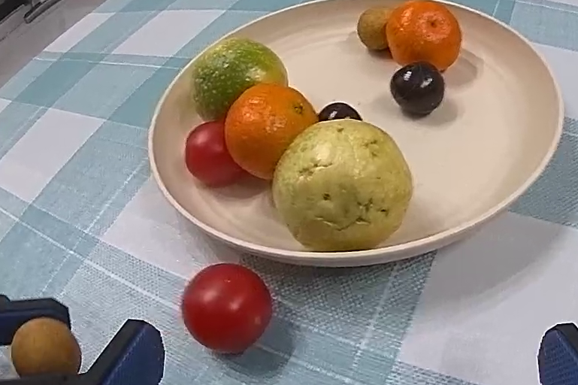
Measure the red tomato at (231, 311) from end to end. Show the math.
True span ≈ 3.0 cm
Edges: (195, 275), (257, 338)
Apparent span = √((257 − 195)² + (338 − 275)²) = 88 px
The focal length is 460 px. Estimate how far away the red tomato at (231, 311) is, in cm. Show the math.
Depth = focal length × true span / apparent span = 460 × 3.0 / 88 = 15.7 cm
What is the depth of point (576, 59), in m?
0.26
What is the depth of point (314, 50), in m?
0.28
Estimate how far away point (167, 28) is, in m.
0.35
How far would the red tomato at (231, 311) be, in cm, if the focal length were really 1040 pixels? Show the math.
Depth = focal length × true span / apparent span = 1040 × 3.0 / 88 = 35.5 cm
